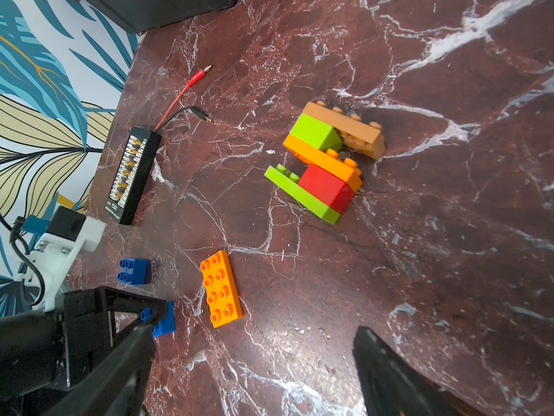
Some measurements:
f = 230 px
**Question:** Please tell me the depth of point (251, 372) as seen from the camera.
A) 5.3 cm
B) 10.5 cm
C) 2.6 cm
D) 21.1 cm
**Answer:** D) 21.1 cm

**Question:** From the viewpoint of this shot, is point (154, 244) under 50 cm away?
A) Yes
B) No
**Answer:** A) Yes

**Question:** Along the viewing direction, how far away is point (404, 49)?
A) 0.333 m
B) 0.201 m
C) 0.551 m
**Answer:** B) 0.201 m

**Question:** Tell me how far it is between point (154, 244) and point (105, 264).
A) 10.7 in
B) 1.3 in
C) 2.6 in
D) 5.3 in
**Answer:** D) 5.3 in

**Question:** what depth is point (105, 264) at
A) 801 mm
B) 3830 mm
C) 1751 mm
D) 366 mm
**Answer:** D) 366 mm

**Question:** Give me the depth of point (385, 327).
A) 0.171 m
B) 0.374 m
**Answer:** A) 0.171 m

